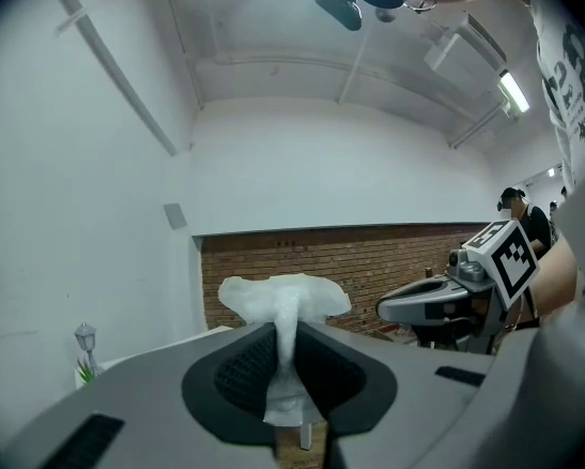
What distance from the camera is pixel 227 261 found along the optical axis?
157.5 centimetres

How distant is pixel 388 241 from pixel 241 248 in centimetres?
174.2

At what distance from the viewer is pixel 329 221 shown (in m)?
1.61

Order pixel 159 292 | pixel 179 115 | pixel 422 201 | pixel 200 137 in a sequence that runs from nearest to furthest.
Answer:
pixel 159 292
pixel 179 115
pixel 200 137
pixel 422 201

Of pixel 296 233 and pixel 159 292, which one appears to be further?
pixel 296 233

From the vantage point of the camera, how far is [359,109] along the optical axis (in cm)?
205.7

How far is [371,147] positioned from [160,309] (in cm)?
289.0

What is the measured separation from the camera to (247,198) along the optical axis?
61.03 inches

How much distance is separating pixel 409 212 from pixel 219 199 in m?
2.19

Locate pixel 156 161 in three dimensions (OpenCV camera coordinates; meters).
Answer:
(-1.153, -0.652, 1.080)

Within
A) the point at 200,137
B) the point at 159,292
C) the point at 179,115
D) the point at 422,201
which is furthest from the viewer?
the point at 422,201

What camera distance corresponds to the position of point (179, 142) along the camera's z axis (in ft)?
4.37

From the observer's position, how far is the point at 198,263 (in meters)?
1.49

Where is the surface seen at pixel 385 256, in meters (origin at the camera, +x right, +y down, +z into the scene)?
(1.128, 0.254, 1.804)

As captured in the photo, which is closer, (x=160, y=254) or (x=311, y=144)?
(x=160, y=254)

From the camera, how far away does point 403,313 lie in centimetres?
15.3

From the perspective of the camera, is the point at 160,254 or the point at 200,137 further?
the point at 200,137

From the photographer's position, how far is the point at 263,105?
1.84 meters

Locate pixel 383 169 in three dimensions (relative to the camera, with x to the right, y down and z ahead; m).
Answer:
(1.151, -0.831, 1.855)

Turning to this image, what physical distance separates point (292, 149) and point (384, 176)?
1.17 m

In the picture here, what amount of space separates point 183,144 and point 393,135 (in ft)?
9.12

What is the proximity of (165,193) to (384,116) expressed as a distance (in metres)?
3.16

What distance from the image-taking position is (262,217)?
153.2 cm
